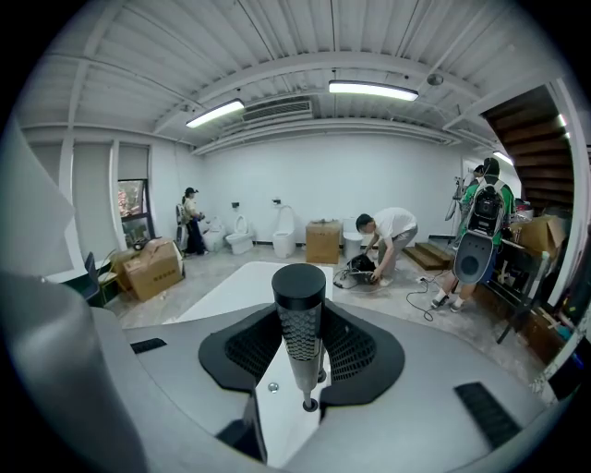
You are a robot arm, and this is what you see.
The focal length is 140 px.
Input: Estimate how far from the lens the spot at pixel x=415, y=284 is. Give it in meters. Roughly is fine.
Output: Looks like 1.62 meters.
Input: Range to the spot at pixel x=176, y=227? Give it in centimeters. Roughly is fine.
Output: 271 centimeters or so.
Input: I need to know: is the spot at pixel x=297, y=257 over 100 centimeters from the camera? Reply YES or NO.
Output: YES
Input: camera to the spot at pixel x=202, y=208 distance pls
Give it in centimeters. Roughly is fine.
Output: 340 centimeters, roughly.
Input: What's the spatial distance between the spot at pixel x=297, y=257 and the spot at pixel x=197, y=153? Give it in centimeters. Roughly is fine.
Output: It comes to 370 centimeters.
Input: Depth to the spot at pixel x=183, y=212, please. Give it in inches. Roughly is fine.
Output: Estimated at 97 inches.
